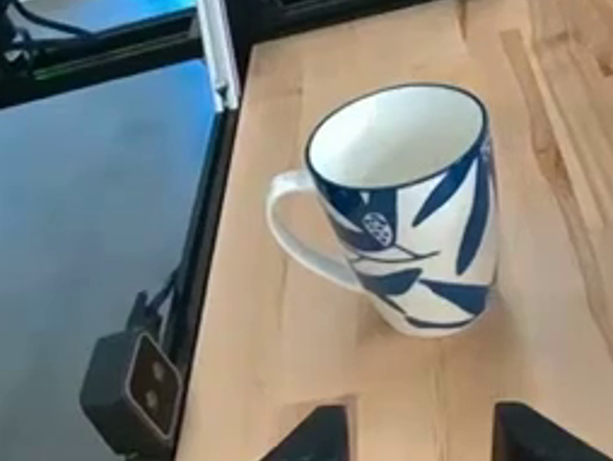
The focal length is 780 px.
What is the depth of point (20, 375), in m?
1.87
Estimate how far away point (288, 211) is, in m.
0.52
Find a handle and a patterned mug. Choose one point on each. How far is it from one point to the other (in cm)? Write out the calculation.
Handle: pixel (295, 182), depth ≈ 36.5 cm
Patterned mug: pixel (428, 288), depth ≈ 37.2 cm
Gap across the image ≈ 8.0 cm
Depth gap = 37.2 - 36.5 = 0.7 cm
Distance = √(gap across the image² + depth gap²) = √(8.0² + 0.7²) = 8.0 cm
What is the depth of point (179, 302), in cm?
47.9
